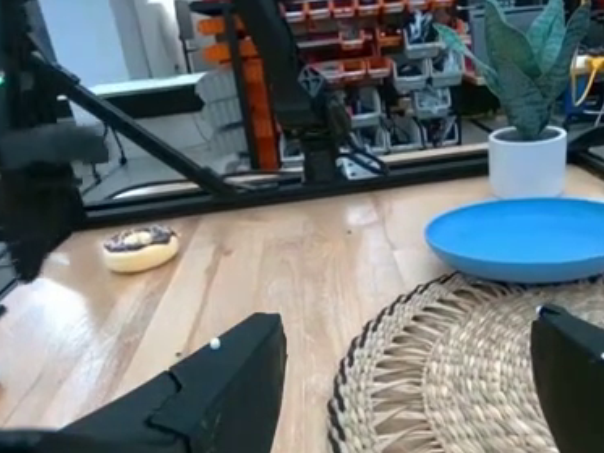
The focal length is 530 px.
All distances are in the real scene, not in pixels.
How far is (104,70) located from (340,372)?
16.964 feet

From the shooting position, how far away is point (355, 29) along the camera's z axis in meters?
2.232

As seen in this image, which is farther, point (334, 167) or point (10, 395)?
point (334, 167)

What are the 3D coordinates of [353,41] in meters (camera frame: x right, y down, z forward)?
(0.225, -0.784, 2.223)

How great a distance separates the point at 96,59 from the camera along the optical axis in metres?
4.940

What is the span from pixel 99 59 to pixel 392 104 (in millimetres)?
3540

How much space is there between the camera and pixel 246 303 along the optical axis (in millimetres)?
494

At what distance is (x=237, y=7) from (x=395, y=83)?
1733 millimetres

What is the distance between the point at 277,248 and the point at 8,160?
32.1 cm

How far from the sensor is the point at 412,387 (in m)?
0.336

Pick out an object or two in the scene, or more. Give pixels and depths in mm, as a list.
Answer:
- wicker mat (484, 366): 341 mm

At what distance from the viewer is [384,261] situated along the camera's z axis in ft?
1.736

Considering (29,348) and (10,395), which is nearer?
(10,395)

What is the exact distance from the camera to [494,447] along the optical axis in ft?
0.906

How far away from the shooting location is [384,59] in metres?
2.244

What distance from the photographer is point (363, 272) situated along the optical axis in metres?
0.513

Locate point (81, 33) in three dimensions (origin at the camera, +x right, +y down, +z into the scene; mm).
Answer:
(-1919, -1703, 4867)

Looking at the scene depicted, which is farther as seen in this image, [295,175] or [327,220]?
[295,175]
